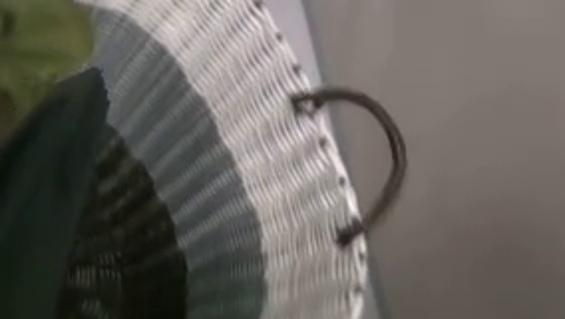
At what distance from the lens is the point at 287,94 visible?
0.609 metres

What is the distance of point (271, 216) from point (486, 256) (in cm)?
52.8

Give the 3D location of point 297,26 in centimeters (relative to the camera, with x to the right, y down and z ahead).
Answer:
(3.2, -27.8, 132.9)

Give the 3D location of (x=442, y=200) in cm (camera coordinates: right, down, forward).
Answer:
(27.8, 6.9, 111.5)

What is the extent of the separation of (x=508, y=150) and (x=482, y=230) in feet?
0.452

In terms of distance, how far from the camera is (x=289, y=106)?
2.002 feet

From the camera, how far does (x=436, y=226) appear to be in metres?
1.121

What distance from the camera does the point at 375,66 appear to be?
123.8cm

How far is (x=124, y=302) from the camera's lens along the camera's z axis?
2.709 ft

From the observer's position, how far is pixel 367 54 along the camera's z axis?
1256mm

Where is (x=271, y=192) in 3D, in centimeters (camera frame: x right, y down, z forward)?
(-1.0, 3.2, 65.7)

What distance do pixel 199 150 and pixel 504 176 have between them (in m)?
0.552

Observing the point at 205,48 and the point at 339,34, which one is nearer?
the point at 205,48

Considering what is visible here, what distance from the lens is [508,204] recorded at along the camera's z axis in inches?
40.56

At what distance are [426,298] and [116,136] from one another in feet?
2.023

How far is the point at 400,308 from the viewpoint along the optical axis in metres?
1.154

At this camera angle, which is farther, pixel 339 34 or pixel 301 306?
pixel 339 34

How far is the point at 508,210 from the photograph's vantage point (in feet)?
3.377

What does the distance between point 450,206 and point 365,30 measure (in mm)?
393

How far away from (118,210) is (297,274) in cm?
29.8
